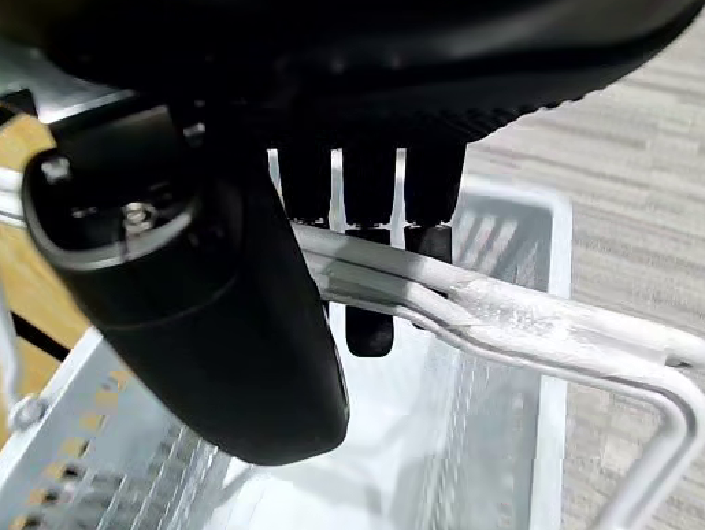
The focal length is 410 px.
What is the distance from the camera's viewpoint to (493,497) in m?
0.24

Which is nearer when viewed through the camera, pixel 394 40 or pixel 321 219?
pixel 394 40

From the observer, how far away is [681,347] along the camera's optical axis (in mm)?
94

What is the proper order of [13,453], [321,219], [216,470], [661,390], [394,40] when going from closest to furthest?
[394,40] → [661,390] → [321,219] → [13,453] → [216,470]

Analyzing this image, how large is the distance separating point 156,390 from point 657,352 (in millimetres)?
101

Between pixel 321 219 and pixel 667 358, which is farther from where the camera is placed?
pixel 321 219

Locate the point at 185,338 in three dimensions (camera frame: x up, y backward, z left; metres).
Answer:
(-0.011, -0.059, 0.025)

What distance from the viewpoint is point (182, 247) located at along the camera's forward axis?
50 mm

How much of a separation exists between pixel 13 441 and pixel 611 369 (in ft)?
0.88

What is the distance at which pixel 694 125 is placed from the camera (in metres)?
0.98

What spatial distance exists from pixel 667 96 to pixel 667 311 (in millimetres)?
652

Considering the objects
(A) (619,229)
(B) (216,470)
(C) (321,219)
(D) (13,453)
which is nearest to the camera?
(C) (321,219)

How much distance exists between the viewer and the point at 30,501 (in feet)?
0.67

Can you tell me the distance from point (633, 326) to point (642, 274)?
31.59 inches

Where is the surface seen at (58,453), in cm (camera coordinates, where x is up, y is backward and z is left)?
(-10.5, -21.9, 16.4)

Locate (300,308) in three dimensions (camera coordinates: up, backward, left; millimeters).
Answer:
(-8, -72, 9)

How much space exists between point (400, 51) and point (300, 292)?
0.04 meters

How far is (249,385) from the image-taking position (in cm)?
7.1

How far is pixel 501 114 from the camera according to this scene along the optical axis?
69 millimetres

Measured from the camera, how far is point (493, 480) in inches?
9.90

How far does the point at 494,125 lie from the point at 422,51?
34 millimetres

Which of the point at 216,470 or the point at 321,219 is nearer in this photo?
the point at 321,219

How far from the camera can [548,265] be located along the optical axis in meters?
0.25
